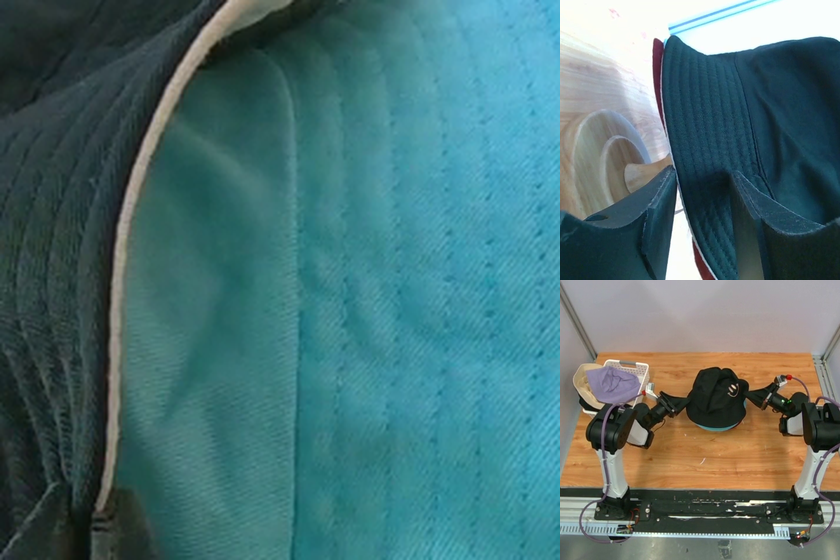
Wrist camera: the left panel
1. Distance of the teal hat located at (417, 293) from the lens?
(A) 22 centimetres (B) 11 centimetres (C) 15 centimetres
(C)
2. I need to know if the spot at pixel (457, 243) is closer than 7 centimetres to the camera.
(A) Yes (B) No
(B)
3. the depth at the spot at pixel (45, 153)?
(A) 28 centimetres (B) 15 centimetres (C) 54 centimetres (D) 8 centimetres
(B)
4. Could you estimate how far the spot at pixel (102, 113) is from the camera?
(A) 26 centimetres (B) 46 centimetres (C) 15 centimetres
(C)
5. Say the depth of the spot at pixel (323, 333).
(A) 27 centimetres (B) 46 centimetres (C) 16 centimetres
(C)
6. Report the depth value at the spot at pixel (247, 328).
(A) 34 centimetres (B) 16 centimetres
(B)
